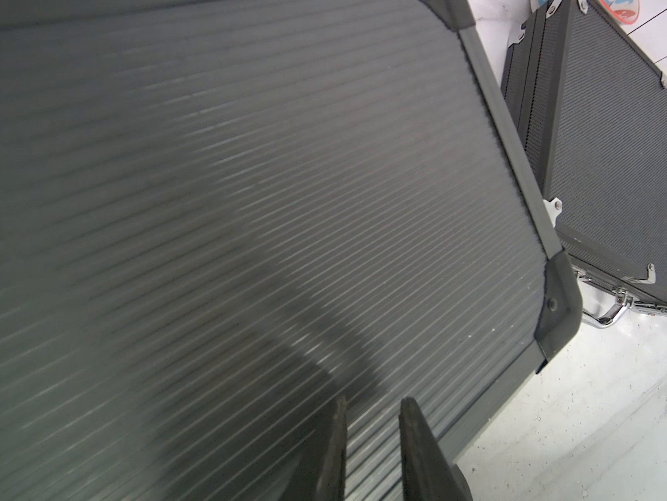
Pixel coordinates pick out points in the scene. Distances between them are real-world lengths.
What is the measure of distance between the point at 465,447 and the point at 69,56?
0.181 metres

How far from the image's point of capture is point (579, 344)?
0.263 metres

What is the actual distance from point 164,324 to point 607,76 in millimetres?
345

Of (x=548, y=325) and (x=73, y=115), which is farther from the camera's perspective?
(x=548, y=325)

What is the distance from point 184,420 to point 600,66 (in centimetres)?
34.9

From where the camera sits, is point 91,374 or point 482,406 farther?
point 482,406

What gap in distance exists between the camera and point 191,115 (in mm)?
91

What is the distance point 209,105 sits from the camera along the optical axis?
0.305 ft

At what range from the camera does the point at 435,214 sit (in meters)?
0.119

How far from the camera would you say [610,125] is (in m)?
0.211

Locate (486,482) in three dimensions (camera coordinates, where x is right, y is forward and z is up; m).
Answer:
(0.127, 0.221, -0.180)

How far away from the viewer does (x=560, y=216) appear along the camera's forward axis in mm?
184

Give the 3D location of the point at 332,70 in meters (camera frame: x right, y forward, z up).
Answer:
(0.000, 0.111, 0.066)

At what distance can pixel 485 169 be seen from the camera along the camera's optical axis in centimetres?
13.1

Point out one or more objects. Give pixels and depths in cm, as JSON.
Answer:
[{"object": "ribbed lid", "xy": [253, 173], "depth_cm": 9.6}]

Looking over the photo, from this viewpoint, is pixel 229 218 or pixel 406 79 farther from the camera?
pixel 406 79

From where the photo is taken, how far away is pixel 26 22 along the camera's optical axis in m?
0.080

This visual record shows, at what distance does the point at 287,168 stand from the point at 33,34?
0.071m
